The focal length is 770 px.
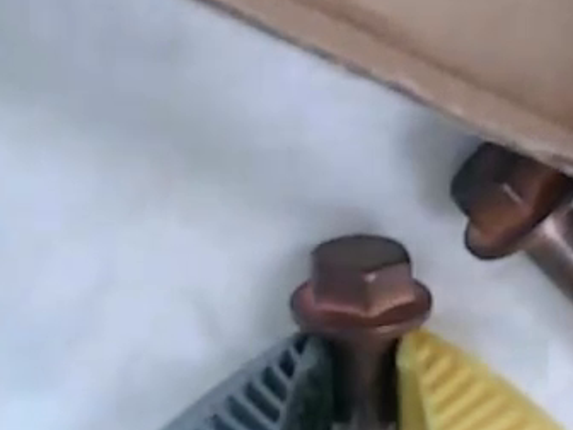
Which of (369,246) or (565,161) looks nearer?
(565,161)

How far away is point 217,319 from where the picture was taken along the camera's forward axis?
0.400 feet

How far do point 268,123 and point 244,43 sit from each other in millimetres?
12

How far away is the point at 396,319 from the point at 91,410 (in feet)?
0.17

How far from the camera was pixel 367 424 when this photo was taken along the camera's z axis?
11.5cm

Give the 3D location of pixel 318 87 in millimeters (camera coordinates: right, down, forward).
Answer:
(5, -19, 113)

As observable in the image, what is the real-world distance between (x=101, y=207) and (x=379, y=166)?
0.04m

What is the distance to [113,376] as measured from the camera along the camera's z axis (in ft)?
0.41

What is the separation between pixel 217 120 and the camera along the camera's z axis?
115 millimetres

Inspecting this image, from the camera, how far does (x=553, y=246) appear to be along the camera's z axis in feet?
0.34

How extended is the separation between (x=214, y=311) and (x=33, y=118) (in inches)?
1.51

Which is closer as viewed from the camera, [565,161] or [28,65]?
[565,161]

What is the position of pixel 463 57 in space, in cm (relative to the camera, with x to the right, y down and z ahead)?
(2.5, -2.3, 10.8)

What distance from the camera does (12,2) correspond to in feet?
0.37

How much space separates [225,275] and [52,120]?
3.3 cm

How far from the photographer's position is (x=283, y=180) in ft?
0.38

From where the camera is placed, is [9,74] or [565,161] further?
[9,74]

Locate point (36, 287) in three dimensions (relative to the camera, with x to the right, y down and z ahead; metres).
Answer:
(-0.037, 0.011, 0.122)

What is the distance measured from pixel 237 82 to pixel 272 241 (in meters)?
0.02

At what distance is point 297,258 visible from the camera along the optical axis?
4.69 inches

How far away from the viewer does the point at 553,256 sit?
0.10 m
